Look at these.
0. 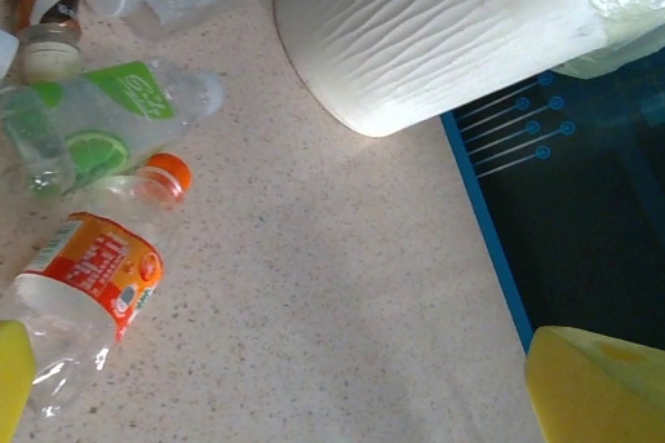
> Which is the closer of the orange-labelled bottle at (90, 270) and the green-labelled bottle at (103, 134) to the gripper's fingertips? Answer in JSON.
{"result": "orange-labelled bottle"}
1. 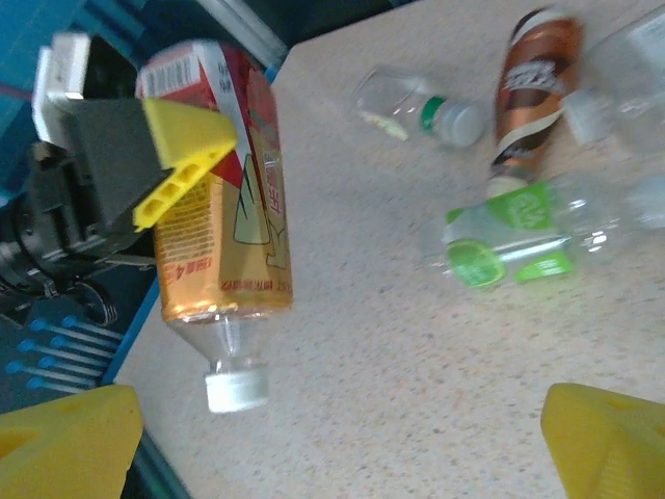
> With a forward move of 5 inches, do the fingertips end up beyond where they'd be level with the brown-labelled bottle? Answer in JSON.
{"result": false}
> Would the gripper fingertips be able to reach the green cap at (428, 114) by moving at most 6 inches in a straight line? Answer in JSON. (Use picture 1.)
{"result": false}
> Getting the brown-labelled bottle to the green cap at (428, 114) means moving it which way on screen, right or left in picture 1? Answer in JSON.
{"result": "left"}
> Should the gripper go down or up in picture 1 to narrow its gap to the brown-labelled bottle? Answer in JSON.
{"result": "up"}
